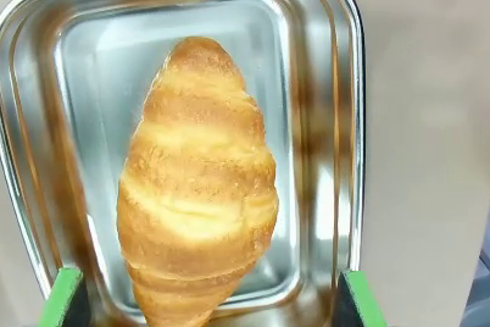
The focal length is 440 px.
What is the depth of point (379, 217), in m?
0.230
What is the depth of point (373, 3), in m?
0.190
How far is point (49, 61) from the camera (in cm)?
17.0
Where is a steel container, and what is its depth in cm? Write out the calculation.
Pixel: (322, 95)
Opposite edges: (10, 195), (363, 158)
Apparent size = sqrt((363 - 10)^2 + (195 - 158)^2) = 355 px
Physical size ≈ 12.7 cm
Distance = focal length * physical size / apparent size = 440 * 12.7 / 355 = 15.7 cm
